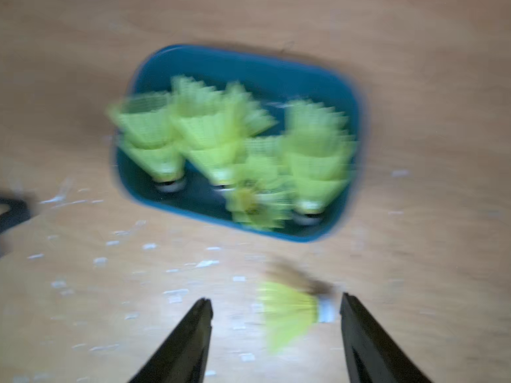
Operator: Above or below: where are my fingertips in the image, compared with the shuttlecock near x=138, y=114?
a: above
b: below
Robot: b
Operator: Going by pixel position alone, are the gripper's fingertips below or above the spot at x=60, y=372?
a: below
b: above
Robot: b
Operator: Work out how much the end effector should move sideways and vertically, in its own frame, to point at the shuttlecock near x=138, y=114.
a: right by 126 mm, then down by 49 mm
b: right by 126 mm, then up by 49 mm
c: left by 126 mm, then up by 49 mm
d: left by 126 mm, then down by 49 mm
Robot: c
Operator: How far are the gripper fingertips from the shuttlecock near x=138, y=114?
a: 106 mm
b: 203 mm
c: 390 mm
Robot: b
